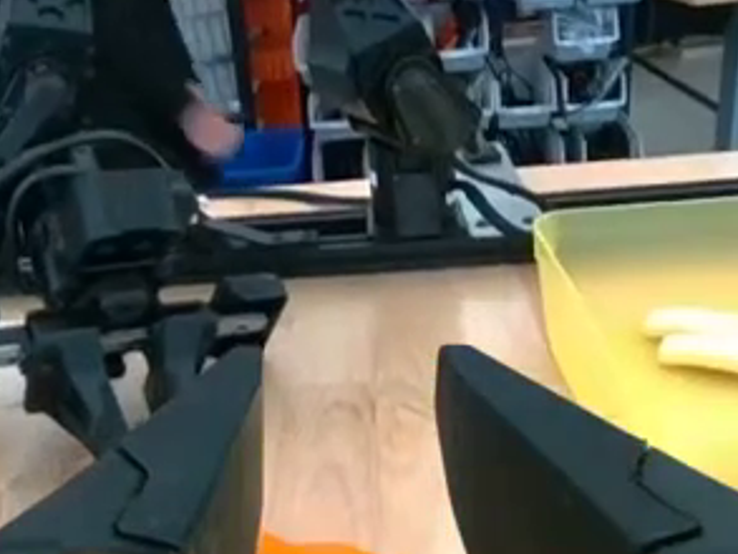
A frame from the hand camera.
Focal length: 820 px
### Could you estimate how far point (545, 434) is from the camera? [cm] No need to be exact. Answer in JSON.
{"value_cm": 8}

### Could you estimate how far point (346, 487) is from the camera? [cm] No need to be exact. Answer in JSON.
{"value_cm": 36}

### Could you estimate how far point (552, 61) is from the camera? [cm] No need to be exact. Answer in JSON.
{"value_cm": 207}

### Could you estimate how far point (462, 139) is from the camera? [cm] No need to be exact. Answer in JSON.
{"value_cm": 52}

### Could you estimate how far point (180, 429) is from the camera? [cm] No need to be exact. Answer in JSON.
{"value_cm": 8}

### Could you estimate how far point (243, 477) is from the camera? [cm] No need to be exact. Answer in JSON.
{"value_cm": 8}

